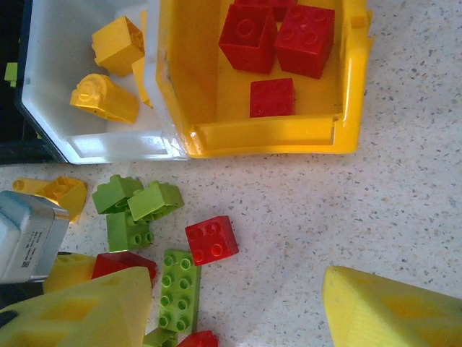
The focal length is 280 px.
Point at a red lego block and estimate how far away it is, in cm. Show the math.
Position in the image: (211, 238)
Opposite edges: (190, 246), (233, 233)
Size in the image = sqrt((233 - 190)^2 + (246 - 233)^2) = 45 px
Actual size: about 3.5 cm
Distance from the camera = focal length * actual size / size in the image = 280 * 3.5 / 45 = 21.8 cm
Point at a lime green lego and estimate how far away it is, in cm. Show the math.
Position in the image: (178, 306)
Opposite edges: (177, 331), (183, 252)
Size in the image = sqrt((183 - 177)^2 + (331 - 252)^2) = 79 px
Actual size: about 6.1 cm
Distance from the camera = focal length * actual size / size in the image = 280 * 6.1 / 79 = 21.6 cm
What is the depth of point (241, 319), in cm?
22.0
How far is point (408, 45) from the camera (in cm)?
20.3
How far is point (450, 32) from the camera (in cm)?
19.6
